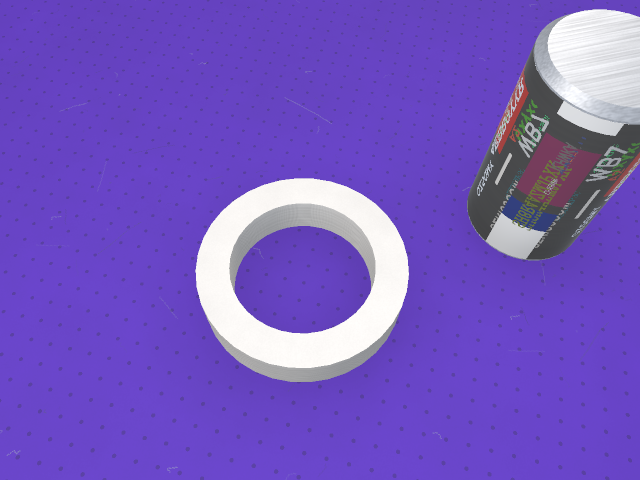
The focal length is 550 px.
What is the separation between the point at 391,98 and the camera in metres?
0.38

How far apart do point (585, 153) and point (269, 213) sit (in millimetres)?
159

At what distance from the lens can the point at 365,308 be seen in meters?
0.27

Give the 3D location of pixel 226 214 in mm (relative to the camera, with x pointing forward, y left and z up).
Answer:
(300, 51, 14)

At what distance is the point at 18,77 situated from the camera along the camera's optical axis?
0.38m

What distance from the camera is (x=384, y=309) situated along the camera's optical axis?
274mm

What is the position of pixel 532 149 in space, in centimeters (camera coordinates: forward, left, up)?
(24.8, -9.6, 4.1)

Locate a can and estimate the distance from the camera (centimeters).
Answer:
(562, 136), 23.2 centimeters

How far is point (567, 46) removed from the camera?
0.23 meters

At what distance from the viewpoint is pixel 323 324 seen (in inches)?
11.60

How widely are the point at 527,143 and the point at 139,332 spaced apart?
0.705 ft

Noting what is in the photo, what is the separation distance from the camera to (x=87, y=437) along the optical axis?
0.26m

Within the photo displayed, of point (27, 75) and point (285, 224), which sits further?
point (27, 75)

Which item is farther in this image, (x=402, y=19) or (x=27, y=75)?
(x=402, y=19)

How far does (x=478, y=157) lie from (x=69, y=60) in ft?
0.96

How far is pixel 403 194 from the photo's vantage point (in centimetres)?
33.8

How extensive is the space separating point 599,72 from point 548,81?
20 millimetres
